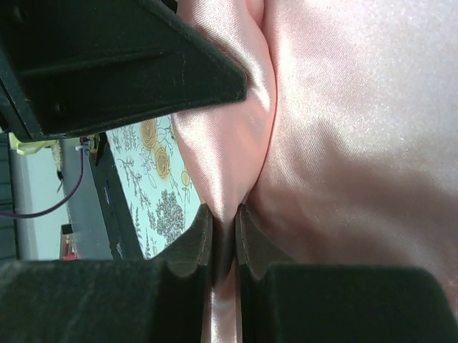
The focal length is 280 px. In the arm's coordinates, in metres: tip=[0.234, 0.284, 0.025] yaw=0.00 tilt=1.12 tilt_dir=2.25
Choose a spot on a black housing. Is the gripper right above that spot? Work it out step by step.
Black housing: pixel (107, 63)
Where the gripper would land: (243, 207)
Gap right in the picture ≈ 0.010 m (measured in the arm's xy plane; from this camera angle, the point appears left of the landing spot)
Gap up in the picture ≈ 0.064 m
Picture right, in the arm's axes = (cos(yaw), sin(yaw)) = (cos(0.00), sin(0.00)) = (1.000, 0.000)
Picture up, in the arm's axes = (-sin(yaw), cos(yaw)) = (0.000, 1.000)
Move = gap right × picture right + gap up × picture up = 0.010 × (1.000, 0.000) + 0.064 × (0.000, 1.000) = (0.010, 0.064) m
Target = tip + move = (0.234, 0.284) + (0.010, 0.064) = (0.244, 0.348) m
Length of the move = √(0.010² + 0.064²) = 0.065 m
Lined up (within 0.02 m)? 0.065 ≥ 0.02, so no
